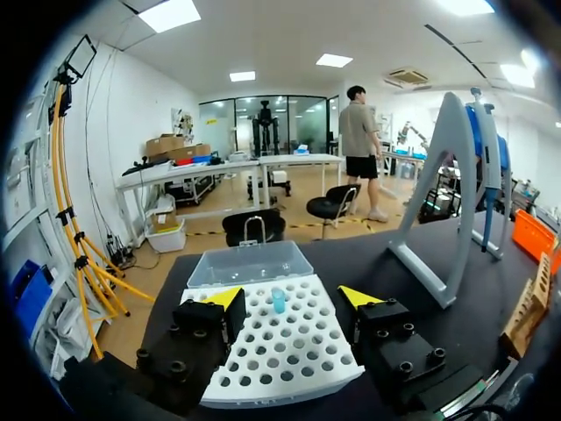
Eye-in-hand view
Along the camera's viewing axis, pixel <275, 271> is 0.256 meters out.
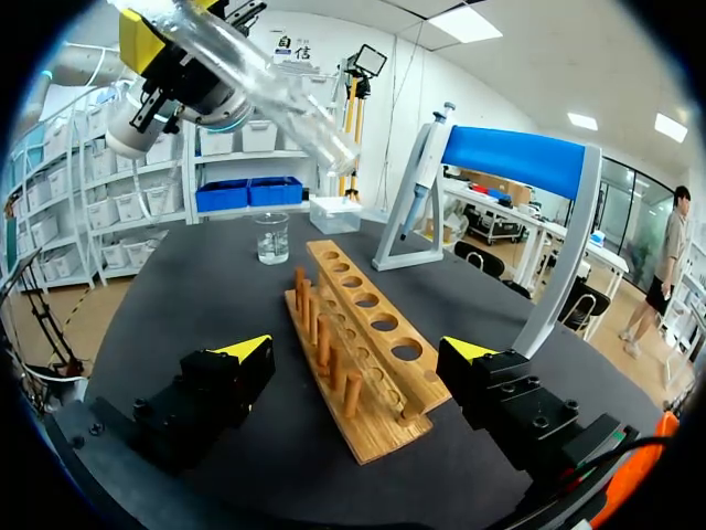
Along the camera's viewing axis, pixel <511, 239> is 3.285 meters out.
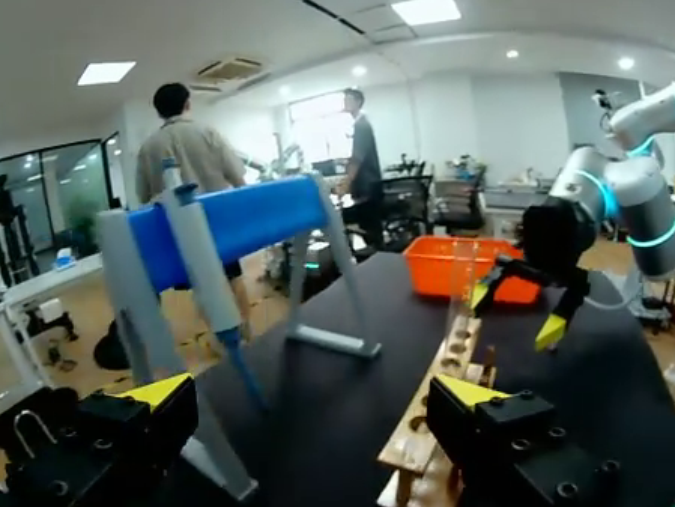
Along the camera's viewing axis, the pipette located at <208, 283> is 0.226 meters out.
